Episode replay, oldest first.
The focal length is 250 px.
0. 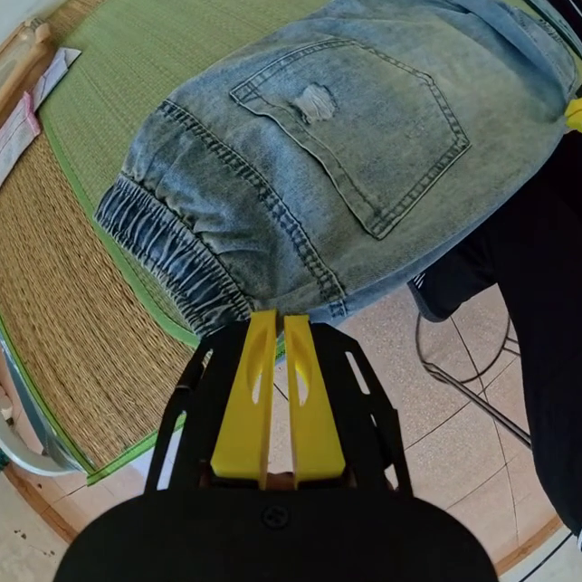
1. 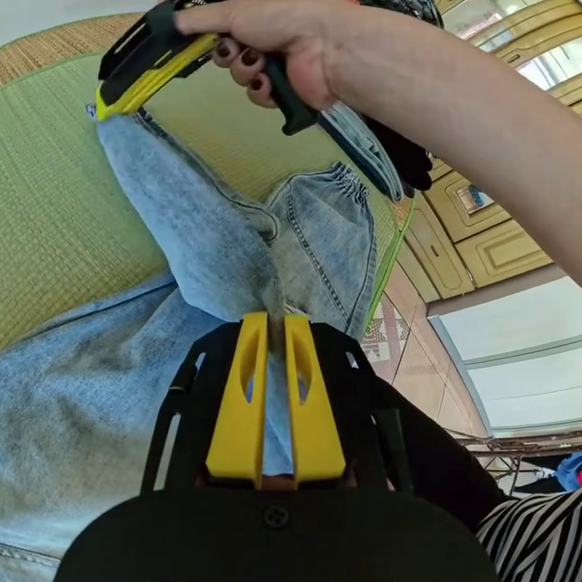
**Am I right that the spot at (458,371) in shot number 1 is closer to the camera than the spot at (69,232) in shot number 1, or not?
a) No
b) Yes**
a

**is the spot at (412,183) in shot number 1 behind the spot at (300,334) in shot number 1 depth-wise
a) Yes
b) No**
a

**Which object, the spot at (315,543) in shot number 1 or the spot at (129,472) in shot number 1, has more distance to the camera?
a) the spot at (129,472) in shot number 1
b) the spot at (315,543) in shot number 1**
a

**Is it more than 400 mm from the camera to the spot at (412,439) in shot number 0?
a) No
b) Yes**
b

